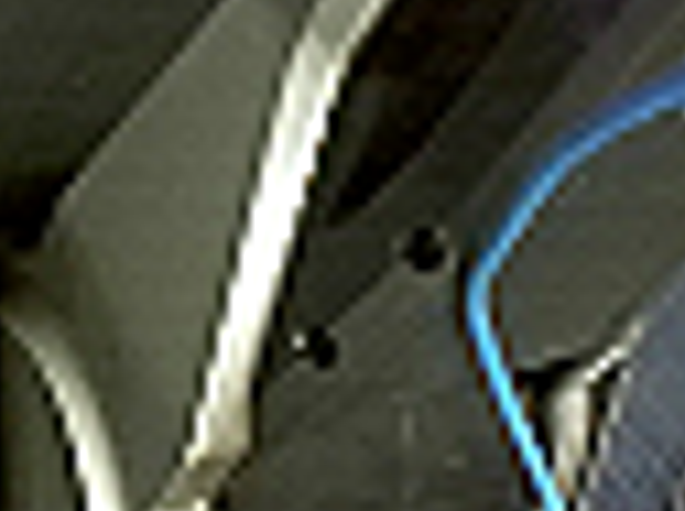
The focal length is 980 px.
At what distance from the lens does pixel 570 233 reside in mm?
218

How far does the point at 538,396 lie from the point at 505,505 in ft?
0.128

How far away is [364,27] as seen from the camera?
18.9 centimetres

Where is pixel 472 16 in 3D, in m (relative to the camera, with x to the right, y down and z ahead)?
(0.025, -0.048, 0.205)

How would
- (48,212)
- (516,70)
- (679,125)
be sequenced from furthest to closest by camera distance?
1. (48,212)
2. (679,125)
3. (516,70)

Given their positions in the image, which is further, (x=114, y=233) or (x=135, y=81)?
(x=135, y=81)

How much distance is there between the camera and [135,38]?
34.9cm

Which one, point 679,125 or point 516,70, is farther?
point 679,125

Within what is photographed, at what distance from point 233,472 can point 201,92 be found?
86 millimetres

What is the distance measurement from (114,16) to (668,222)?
0.204 metres

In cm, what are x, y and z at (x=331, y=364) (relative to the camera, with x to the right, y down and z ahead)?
(-0.3, 2.3, 20.2)

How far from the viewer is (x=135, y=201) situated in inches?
8.43

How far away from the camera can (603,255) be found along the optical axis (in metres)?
0.232

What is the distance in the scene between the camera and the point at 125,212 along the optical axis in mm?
216

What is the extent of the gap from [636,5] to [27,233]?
22.1cm

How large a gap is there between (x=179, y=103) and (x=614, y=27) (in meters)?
0.089

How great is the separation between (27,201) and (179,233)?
134 millimetres

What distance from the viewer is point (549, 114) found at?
0.170 meters

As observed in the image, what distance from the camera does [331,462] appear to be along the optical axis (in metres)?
0.246

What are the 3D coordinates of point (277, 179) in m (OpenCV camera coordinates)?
(-0.013, -0.015, 0.195)

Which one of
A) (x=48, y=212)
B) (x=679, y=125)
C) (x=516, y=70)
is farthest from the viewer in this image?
(x=48, y=212)

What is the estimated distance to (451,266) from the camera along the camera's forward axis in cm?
18.9

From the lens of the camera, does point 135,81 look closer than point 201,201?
No
